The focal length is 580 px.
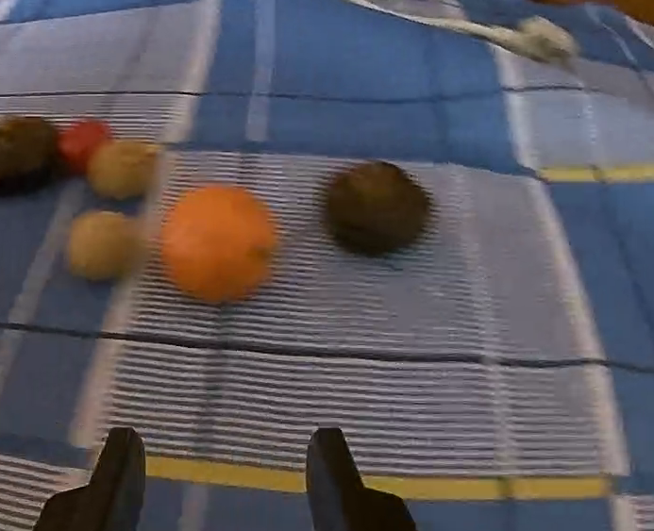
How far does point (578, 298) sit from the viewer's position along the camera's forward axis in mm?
216

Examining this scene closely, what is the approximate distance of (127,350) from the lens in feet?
0.608

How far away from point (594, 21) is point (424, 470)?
0.398 metres

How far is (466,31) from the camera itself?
0.345 meters

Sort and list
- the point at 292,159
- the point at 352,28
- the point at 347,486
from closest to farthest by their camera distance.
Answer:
the point at 347,486, the point at 292,159, the point at 352,28

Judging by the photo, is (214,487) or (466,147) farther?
(466,147)

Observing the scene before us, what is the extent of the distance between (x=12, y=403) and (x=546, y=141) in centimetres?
26.1

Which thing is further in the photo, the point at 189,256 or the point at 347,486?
the point at 189,256

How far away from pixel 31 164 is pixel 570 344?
23.2 centimetres

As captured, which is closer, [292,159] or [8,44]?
[292,159]

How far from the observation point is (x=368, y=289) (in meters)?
0.212

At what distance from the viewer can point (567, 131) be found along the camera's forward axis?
27.0 cm

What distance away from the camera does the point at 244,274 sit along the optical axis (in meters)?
0.188

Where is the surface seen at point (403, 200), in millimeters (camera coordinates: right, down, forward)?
(29, -24, 217)

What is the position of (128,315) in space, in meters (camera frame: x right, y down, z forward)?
(-0.070, 0.018, 0.196)

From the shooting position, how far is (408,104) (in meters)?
0.292

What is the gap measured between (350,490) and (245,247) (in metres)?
0.105

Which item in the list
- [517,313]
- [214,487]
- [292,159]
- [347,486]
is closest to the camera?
[347,486]

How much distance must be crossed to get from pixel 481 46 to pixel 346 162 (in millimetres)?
111

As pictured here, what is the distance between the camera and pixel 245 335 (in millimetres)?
194

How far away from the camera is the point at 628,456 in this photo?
0.558 ft

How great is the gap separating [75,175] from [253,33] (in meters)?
0.147

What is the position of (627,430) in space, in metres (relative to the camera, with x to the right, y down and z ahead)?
(0.106, 0.055, 0.177)
